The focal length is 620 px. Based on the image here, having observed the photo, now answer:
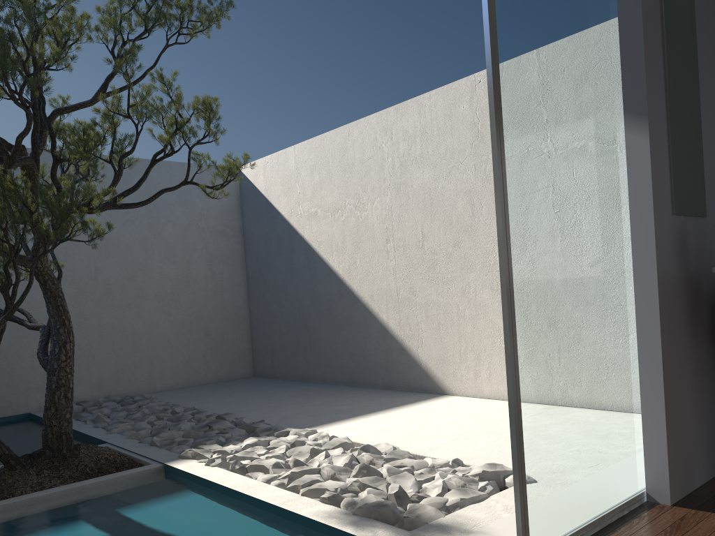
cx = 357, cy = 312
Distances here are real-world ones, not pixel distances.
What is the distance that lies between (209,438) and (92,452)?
0.79 meters

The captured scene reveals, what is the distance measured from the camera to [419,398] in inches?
220

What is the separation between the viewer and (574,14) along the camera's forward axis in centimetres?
238

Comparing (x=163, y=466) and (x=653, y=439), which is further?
(x=163, y=466)

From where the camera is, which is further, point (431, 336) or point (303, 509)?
point (431, 336)

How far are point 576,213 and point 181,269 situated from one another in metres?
5.99

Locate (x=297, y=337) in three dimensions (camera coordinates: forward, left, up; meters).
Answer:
(7.37, 0.72, -0.29)

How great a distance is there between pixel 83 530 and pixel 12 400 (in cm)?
404

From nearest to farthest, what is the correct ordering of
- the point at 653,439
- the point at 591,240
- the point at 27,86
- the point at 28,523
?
the point at 591,240, the point at 653,439, the point at 27,86, the point at 28,523

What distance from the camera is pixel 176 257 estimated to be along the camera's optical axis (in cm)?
750

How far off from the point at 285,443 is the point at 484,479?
1530 millimetres

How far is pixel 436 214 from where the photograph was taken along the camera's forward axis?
5.61 metres

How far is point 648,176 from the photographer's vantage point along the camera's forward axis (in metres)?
2.53

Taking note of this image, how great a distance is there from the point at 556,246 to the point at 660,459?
3.48ft

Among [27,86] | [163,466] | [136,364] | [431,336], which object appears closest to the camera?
[27,86]

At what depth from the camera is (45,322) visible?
6.52 meters

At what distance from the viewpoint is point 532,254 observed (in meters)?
2.15

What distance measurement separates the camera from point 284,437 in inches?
168

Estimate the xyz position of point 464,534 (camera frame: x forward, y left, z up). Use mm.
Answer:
(2425, -421, -873)

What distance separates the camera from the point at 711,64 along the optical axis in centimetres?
299

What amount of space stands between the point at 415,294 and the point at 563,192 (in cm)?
359

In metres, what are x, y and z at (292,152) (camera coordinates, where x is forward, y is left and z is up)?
(7.17, 0.75, 1.86)

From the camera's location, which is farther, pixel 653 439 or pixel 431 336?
pixel 431 336
